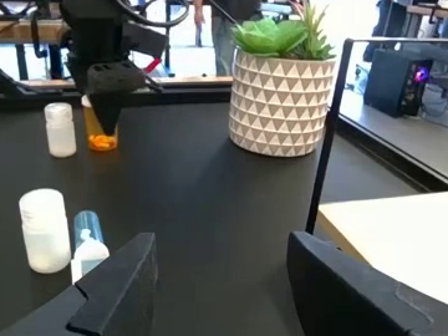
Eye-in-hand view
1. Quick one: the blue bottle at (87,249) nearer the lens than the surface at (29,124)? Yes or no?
Yes
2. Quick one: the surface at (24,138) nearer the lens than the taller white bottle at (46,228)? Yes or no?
No
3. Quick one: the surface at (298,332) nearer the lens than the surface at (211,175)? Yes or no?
Yes
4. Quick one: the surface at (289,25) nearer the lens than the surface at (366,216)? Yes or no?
No
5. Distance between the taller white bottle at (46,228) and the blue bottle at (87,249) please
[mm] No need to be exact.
38 mm
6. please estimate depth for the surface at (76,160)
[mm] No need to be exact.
493 mm
